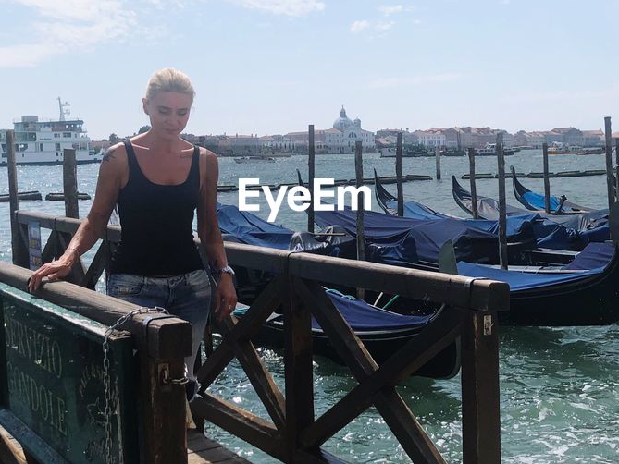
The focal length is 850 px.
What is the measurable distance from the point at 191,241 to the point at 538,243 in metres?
10.3

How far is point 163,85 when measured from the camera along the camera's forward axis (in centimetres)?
235

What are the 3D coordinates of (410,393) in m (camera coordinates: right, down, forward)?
(0.83, 1.32, 6.97)

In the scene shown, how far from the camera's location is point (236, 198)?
1759 inches

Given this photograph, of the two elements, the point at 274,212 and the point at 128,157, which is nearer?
the point at 128,157

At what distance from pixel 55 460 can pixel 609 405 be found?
517 cm

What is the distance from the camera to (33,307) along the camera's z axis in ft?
7.59

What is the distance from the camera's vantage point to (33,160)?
3137 inches

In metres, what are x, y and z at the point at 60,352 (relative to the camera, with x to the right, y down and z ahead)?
(-0.63, 0.31, 2.24)

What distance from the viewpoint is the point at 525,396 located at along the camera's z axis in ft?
22.5

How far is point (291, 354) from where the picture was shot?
2859 mm

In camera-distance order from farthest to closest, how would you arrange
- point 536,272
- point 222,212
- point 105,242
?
point 222,212
point 536,272
point 105,242

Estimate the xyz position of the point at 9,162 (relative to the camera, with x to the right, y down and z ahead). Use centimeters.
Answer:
(-350, -83, 1029)

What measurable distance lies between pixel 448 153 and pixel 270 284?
52.7 m

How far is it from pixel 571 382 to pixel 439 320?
5.52 m

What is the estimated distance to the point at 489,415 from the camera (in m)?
2.09

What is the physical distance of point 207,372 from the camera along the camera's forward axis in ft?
11.5

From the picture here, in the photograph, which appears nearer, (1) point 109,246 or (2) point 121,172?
(2) point 121,172

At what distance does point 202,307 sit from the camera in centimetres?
259

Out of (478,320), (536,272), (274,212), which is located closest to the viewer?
(478,320)

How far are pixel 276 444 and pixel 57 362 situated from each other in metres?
1.05

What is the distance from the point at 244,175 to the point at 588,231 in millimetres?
57335

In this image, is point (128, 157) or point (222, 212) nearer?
point (128, 157)
